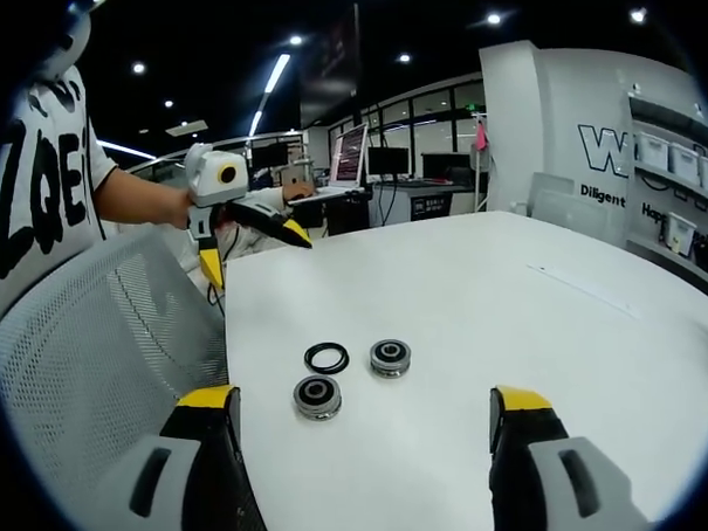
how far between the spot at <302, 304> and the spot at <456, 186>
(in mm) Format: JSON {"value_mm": 2075}
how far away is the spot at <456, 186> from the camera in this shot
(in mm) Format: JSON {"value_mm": 2016}
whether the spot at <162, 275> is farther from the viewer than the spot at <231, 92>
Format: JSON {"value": false}
